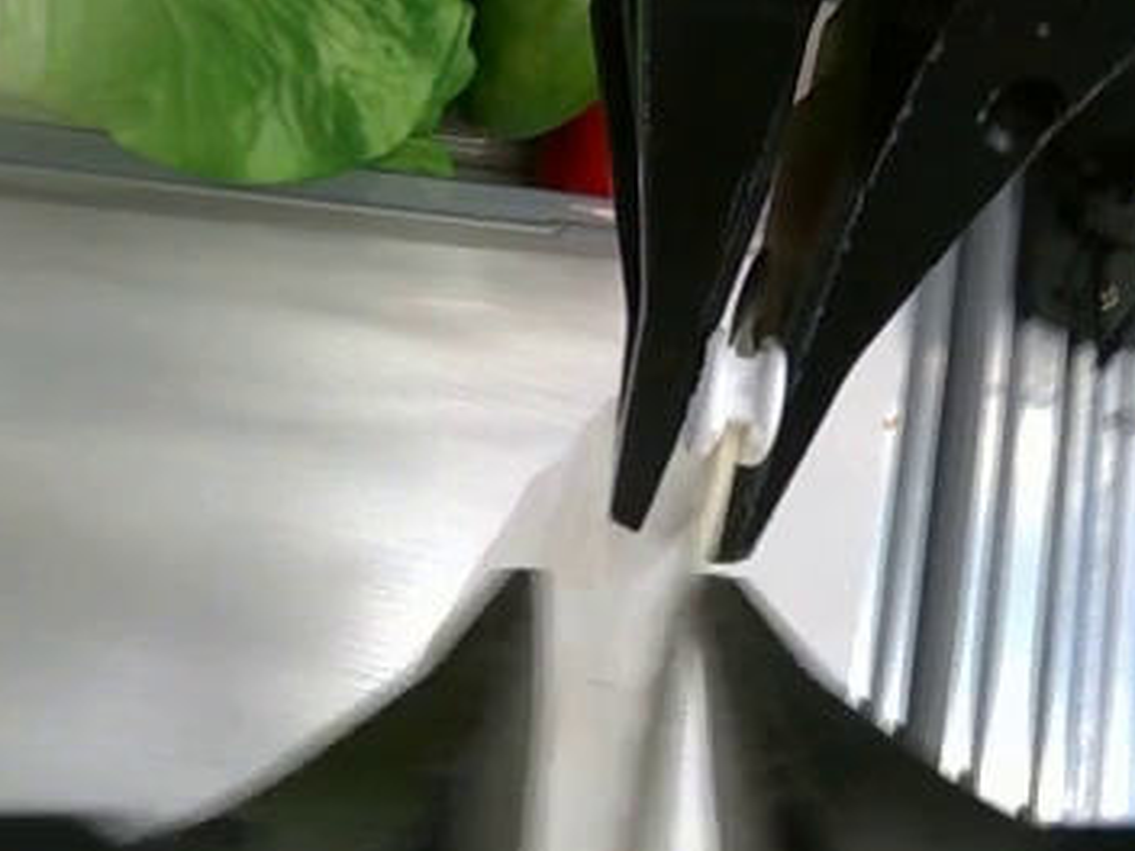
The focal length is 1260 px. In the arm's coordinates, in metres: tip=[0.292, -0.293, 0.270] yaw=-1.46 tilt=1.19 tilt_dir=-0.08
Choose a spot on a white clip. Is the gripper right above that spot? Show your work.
White clip: at (743, 388)
Going straight down, the gripper lands at: (265, 727)
Offset right in the image ≈ 0.012 m
Offset up in the image ≈ 0.028 m
Image right, in the arm's axes = (cos(yaw), sin(yaw)) = (cos(-1.46), sin(-1.46)) = (0.111, -0.994)
Image up, in the arm's axes = (-sin(yaw), cos(yaw)) = (0.994, 0.111)
Move = offset right × image right + offset up × image up = 0.012 × (0.111, -0.994) + 0.028 × (0.994, 0.111) = (0.029, -0.009) m
Goal = tip + move = (0.292, -0.293) + (0.029, -0.009) = (0.321, -0.302) m
Distance to move = √(0.029² + (-0.009)²) = 0.030 m
Lined up (within 0.02 m)? 0.030 ≥ 0.02, so no
